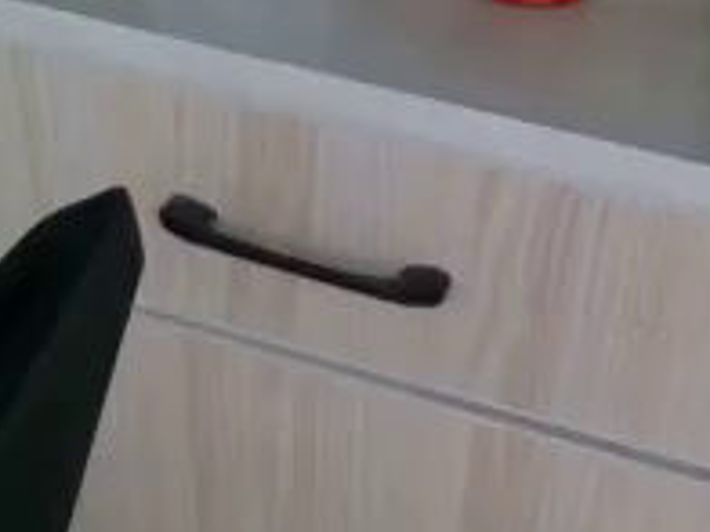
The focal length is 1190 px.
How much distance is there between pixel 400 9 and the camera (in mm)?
512

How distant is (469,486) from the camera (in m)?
0.56

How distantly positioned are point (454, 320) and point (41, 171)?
0.19 m

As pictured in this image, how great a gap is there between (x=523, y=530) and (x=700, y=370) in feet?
0.48

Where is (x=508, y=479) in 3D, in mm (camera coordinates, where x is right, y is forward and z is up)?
(73, 551, -100)

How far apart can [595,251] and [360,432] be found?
172 mm

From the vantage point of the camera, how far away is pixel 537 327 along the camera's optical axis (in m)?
0.48

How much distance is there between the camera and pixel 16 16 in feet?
1.66

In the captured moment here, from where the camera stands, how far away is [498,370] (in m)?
0.51

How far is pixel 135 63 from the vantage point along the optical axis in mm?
484

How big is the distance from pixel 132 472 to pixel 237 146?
25.8 centimetres

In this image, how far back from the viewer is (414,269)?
48.7 cm

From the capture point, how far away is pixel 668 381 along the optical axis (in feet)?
1.56

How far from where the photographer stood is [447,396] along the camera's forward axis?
0.53 metres

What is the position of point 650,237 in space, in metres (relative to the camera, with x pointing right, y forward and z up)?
(0.111, 0.437, 0.011)

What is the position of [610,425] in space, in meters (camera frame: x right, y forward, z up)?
(0.111, 0.505, -0.069)

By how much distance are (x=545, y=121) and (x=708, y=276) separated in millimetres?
85

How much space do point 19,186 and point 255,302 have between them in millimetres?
118
